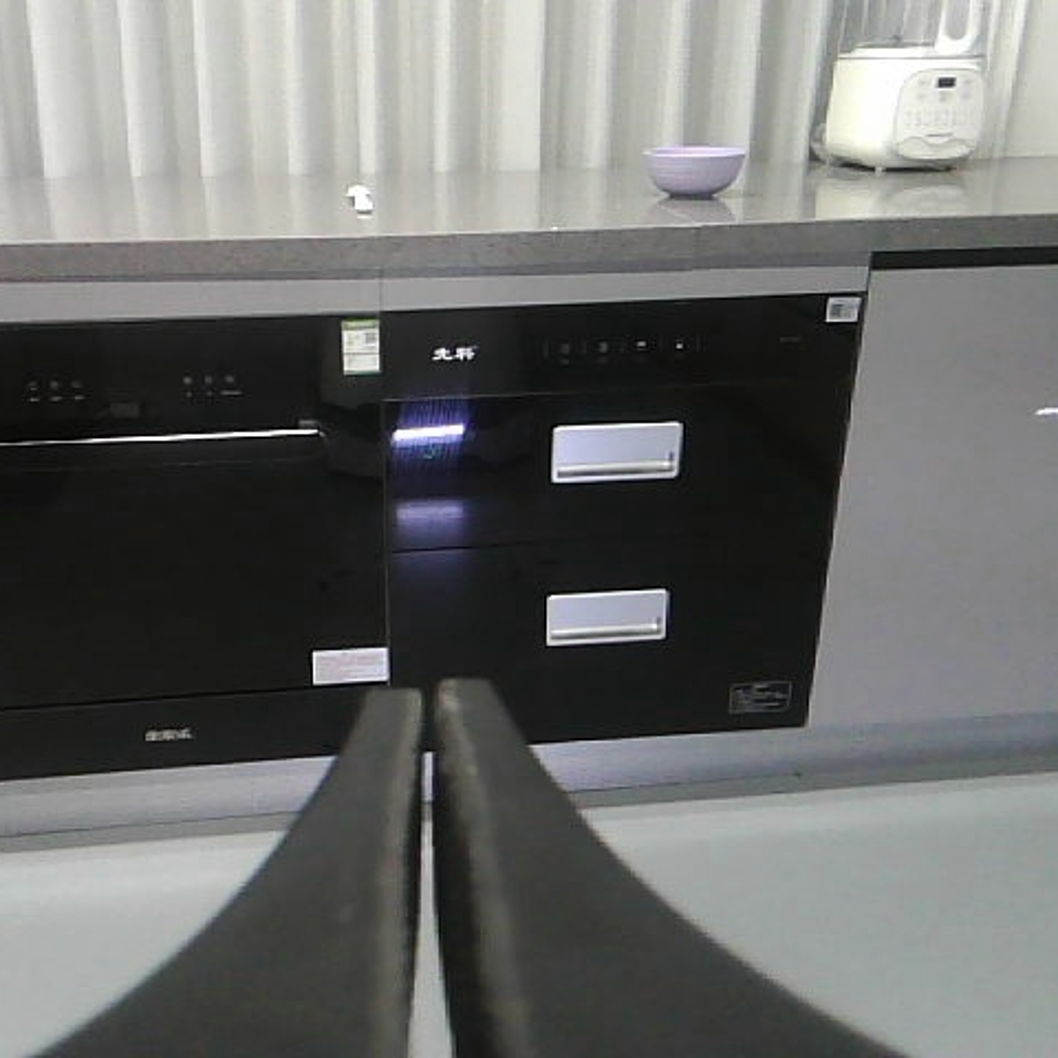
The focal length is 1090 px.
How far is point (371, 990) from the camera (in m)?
0.065
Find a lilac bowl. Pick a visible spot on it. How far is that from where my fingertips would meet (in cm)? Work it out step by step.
Where the fingertips would meet: at (423, 756), depth ≈ 12.0 cm
Lilac bowl: at (693, 168), depth ≈ 142.1 cm
Forward = object depth - fingertip depth = 142.1 - 12.0 = 130.1 cm
Right of the fingertips ≈ 35.3 cm
Down from the fingertips ≈ -44.0 cm
Straight-line distance = sqrt(forward^2 + right^2 + down^2) = sqrt(130.1^2 + 35.3^2 + (-44.0)^2) = 141.8 cm
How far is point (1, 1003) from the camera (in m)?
1.263
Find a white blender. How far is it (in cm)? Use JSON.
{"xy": [907, 84], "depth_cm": 163.9}
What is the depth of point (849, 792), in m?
1.593
